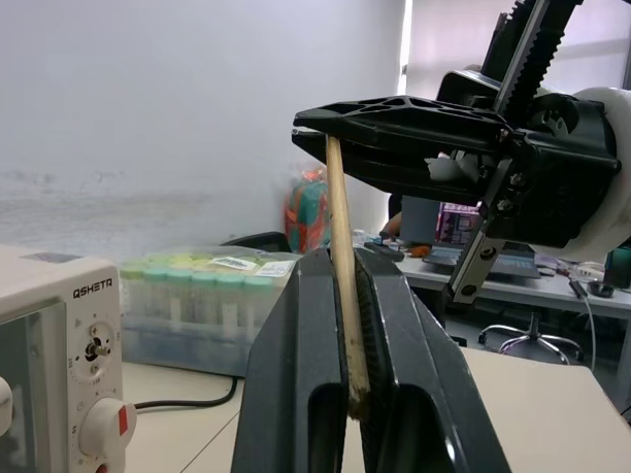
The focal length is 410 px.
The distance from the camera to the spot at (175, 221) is 36 inches.
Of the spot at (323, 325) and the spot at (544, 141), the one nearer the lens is the spot at (323, 325).
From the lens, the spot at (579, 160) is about 5 inches away.
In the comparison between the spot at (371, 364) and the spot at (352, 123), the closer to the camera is the spot at (371, 364).
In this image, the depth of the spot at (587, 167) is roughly 5 inches.
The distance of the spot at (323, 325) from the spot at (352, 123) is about 3 inches.
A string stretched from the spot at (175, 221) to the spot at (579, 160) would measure 34 inches.
